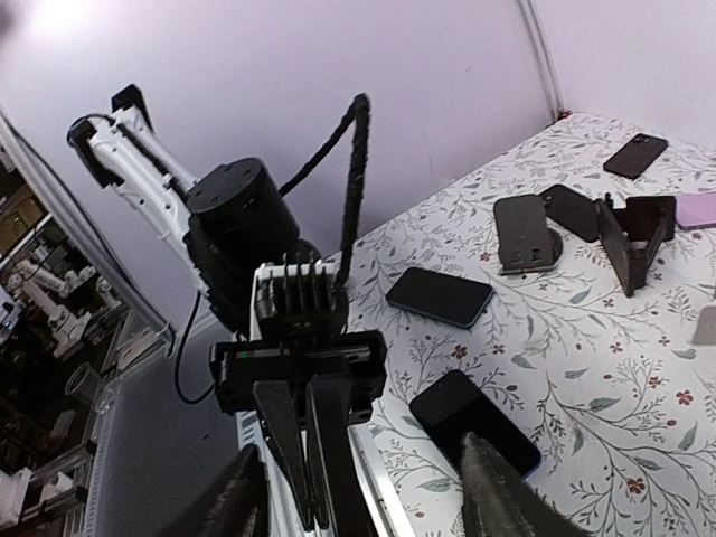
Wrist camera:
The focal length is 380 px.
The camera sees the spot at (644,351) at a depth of 30 centimeters.
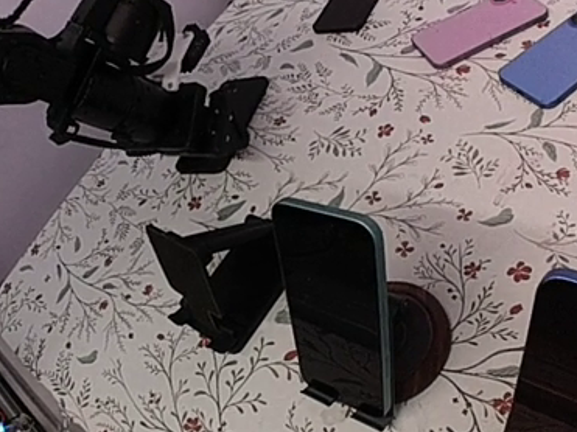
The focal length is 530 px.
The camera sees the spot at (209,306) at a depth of 39 centimeters.
